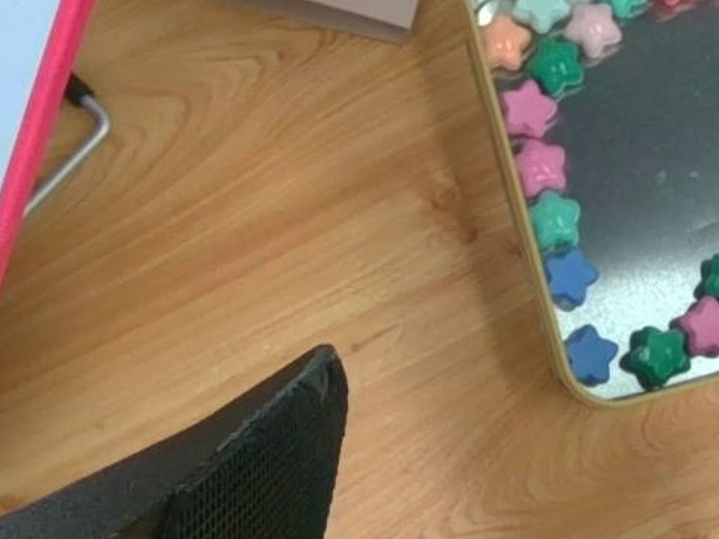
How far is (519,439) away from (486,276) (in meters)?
0.07

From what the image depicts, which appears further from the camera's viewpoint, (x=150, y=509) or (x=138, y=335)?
(x=138, y=335)

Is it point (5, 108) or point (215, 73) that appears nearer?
point (5, 108)

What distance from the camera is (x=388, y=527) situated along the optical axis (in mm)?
402

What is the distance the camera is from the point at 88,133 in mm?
442

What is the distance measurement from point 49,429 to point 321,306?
11.8 centimetres

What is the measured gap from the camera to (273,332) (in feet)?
1.38

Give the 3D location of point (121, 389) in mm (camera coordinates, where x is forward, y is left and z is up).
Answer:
(426, 93, -48)

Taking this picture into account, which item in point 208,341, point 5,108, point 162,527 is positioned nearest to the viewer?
point 162,527

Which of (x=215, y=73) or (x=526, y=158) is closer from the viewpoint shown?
(x=526, y=158)

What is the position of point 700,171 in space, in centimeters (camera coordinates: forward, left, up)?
(39.6, -14.3, 4.1)

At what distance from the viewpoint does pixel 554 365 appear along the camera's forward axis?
0.39 metres

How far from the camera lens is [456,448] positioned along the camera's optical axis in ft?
1.32

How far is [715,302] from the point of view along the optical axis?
14.85 inches

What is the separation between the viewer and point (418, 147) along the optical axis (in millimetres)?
420

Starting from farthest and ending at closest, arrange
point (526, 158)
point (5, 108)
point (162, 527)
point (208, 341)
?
point (208, 341) → point (526, 158) → point (5, 108) → point (162, 527)

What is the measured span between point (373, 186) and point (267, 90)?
62 mm

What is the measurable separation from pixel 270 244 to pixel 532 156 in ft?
0.38

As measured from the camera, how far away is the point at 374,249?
417 mm

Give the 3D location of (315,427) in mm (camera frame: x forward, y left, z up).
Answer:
(135, 5, -21)

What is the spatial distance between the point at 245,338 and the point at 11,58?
176mm

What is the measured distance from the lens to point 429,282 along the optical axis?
41.2cm
